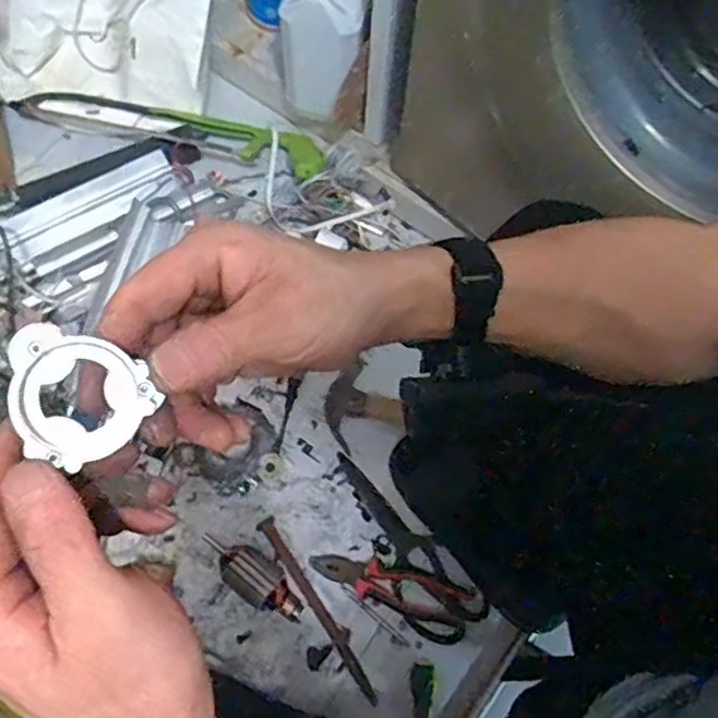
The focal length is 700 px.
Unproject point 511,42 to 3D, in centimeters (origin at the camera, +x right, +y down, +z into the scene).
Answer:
(13.9, -28.9, 63.3)

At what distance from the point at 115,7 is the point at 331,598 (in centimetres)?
90.7

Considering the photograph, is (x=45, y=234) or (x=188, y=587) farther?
(x=45, y=234)

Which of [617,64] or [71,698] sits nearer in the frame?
[71,698]

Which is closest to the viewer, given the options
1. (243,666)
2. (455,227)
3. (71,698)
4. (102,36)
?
(71,698)

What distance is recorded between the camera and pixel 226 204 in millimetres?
1008

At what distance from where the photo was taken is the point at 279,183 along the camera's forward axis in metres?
1.04

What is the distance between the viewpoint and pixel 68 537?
237 millimetres

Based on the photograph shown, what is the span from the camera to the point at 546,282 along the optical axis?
0.37 metres

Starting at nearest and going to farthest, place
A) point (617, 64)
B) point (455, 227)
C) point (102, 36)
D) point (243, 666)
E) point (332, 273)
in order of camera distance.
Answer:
point (332, 273) → point (617, 64) → point (243, 666) → point (455, 227) → point (102, 36)

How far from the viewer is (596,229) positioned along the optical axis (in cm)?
37.6

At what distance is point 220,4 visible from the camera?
1080 mm

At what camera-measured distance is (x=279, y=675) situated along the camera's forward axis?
2.716 feet

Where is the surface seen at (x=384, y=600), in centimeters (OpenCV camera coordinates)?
(3.2, 29.7, 85.6)

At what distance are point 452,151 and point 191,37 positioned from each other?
0.44 meters

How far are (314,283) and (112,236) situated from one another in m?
0.72

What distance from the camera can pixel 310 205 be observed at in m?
1.02

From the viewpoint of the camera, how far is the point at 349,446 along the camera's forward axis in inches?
35.93

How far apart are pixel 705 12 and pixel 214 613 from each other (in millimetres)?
796

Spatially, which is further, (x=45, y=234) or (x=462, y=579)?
(x=45, y=234)

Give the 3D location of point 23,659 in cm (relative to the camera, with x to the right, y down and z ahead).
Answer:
(-10.8, 9.7, 22.4)

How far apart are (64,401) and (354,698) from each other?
27.11 inches

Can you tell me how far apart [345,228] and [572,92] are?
43.6cm
